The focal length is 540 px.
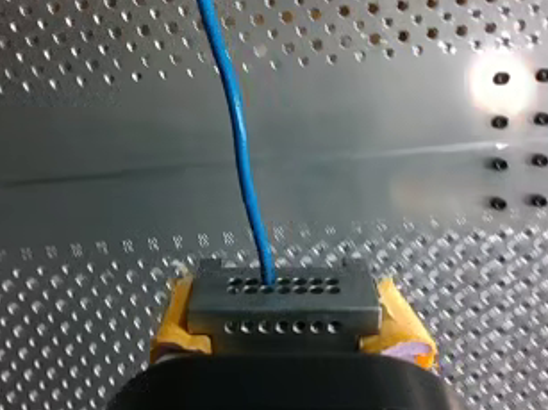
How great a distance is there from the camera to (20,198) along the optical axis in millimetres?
413

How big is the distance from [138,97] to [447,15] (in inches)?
8.83

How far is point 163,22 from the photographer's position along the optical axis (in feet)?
1.246

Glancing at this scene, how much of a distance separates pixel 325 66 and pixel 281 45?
1.37 inches

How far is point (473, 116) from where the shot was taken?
0.392 m

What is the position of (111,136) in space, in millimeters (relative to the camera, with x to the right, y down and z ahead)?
(-120, -51, 400)

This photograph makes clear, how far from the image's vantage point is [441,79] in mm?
386

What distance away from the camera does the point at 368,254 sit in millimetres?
419

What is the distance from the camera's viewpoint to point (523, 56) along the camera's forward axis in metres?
0.381

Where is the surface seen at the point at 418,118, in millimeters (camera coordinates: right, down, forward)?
(105, -63, 393)

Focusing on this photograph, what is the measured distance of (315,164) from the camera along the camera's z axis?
403 millimetres

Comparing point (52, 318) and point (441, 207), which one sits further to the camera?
point (52, 318)

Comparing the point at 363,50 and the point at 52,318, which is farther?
the point at 52,318

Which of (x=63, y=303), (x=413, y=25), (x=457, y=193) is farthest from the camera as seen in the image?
(x=63, y=303)

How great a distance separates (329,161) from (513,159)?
0.135 m

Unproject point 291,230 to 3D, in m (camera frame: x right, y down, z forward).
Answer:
(0.014, 0.020, 0.416)

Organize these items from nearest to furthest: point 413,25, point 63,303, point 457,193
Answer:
point 413,25, point 457,193, point 63,303

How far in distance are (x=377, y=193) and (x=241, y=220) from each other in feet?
0.346

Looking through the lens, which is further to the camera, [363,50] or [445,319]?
[445,319]

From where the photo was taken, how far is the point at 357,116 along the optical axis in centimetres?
39.4

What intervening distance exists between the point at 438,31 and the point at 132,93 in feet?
0.722

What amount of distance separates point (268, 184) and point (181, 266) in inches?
3.80

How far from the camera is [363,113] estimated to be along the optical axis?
39.3cm
